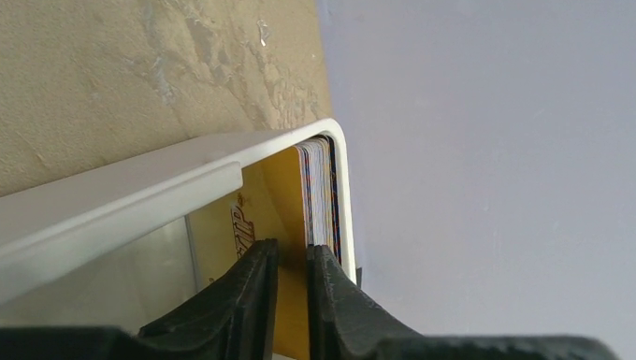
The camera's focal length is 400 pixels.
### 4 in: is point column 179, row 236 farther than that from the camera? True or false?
True.

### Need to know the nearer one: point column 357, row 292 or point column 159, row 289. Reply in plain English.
Comparing point column 357, row 292 with point column 159, row 289, the nearer to the camera is point column 357, row 292.

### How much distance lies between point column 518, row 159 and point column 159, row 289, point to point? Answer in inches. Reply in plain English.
As the crow flies, point column 518, row 159 to point column 159, row 289 is 8.5 in.

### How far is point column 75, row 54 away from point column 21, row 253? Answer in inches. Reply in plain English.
In the real scene, point column 75, row 54 and point column 21, row 253 are separated by 3.1 in, point to point.

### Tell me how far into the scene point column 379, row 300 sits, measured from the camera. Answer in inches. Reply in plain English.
Along the camera's viewing axis, point column 379, row 300 is 13.8 in out.

